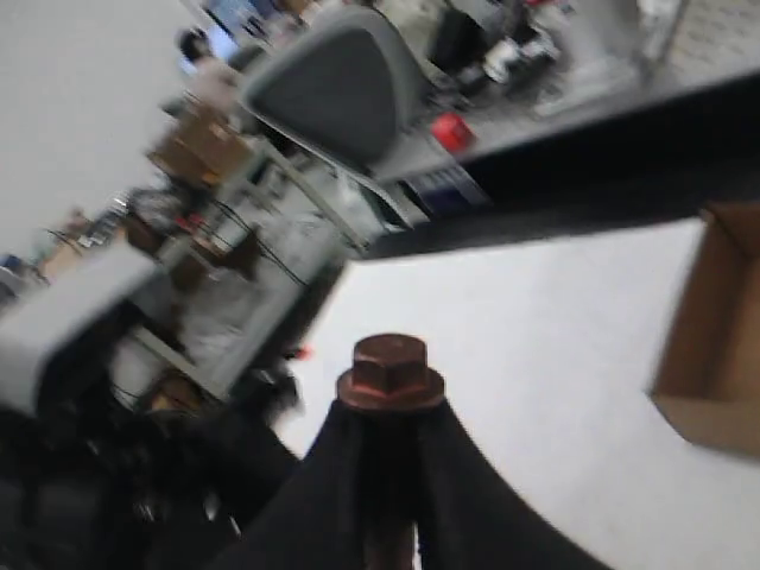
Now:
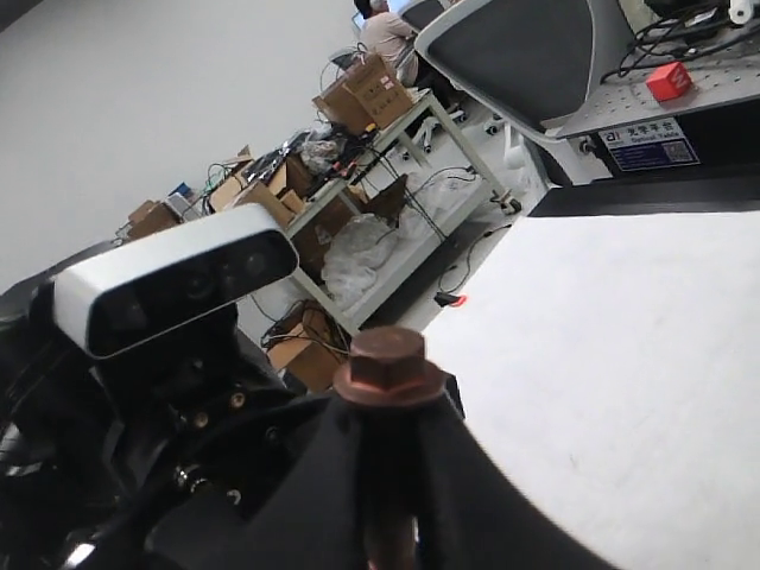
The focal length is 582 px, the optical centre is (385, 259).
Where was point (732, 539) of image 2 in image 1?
hidden
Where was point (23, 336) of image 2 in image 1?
moved
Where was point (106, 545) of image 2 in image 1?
out of view
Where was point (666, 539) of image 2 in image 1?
hidden
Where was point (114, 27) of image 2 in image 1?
out of view
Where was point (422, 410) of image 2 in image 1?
on the gripper
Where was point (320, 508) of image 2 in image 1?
on the gripper
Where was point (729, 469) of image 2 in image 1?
hidden
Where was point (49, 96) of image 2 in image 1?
out of view
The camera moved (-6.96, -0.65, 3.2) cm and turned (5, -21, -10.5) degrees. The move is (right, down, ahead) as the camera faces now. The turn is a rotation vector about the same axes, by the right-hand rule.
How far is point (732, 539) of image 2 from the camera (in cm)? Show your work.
Match in image 1: hidden, so can't triangulate
Depth ~ 33.5 cm
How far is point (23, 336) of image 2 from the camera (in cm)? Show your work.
Match in image 1: it moved, so can't triangulate
Depth ~ 19.8 cm
